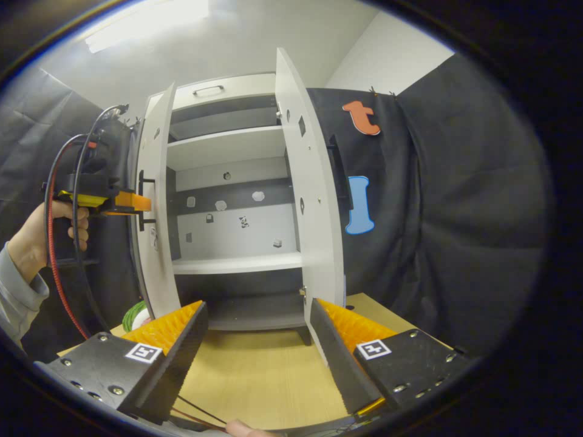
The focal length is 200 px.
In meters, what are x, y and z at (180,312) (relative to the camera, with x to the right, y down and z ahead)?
(-0.074, 0.076, 0.104)

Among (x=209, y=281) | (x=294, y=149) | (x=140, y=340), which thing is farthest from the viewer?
(x=209, y=281)

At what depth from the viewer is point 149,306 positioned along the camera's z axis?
0.254 m

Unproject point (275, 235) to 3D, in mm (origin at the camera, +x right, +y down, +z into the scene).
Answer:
(-48, 60, 588)

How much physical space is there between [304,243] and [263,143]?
1.054 feet

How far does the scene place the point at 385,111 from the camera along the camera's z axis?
2.046ft

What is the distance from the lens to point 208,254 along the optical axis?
56.3 cm

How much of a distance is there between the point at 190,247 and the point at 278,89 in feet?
1.898

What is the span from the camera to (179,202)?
55.6 cm

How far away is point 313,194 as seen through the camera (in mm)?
259

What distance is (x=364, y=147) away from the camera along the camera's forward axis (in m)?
0.602

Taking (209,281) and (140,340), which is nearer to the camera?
(140,340)

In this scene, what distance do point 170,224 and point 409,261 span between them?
33.40 inches

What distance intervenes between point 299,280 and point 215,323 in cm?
31.7

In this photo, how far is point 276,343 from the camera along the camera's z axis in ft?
1.395

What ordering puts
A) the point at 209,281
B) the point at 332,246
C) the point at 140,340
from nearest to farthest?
the point at 140,340, the point at 332,246, the point at 209,281

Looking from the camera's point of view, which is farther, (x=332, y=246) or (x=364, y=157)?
(x=364, y=157)

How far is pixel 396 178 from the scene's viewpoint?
620 millimetres

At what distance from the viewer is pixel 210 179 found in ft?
1.870

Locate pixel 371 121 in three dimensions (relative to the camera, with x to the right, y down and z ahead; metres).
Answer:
(0.326, -0.420, 0.618)

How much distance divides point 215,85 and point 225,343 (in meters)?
0.810

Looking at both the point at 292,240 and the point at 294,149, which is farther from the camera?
the point at 292,240

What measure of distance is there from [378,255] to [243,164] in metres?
0.559
